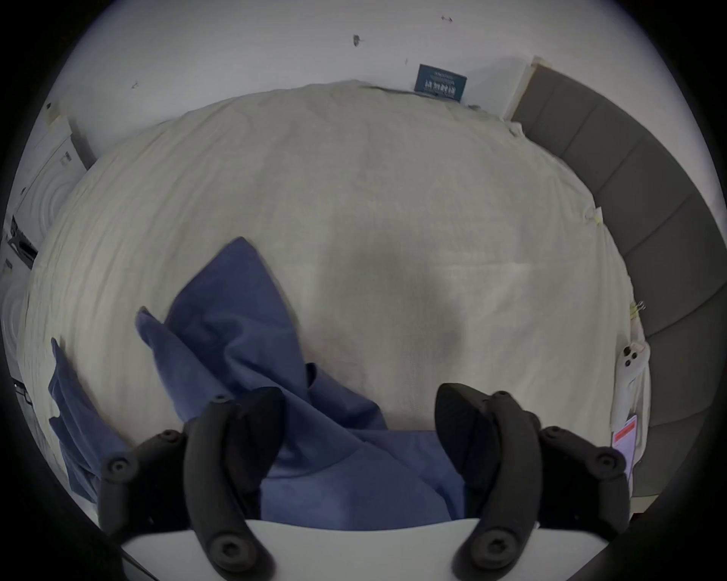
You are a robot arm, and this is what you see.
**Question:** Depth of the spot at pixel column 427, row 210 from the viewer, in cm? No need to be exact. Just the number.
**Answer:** 20

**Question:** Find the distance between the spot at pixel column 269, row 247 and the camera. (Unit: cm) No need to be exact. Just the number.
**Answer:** 17

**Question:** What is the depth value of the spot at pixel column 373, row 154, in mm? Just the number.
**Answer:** 241

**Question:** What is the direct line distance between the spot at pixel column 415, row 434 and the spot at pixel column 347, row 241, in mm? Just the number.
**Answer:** 158

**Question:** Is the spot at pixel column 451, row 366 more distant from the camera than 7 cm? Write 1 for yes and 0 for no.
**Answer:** 1

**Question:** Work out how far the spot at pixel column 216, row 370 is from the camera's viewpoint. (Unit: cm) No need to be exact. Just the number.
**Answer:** 13

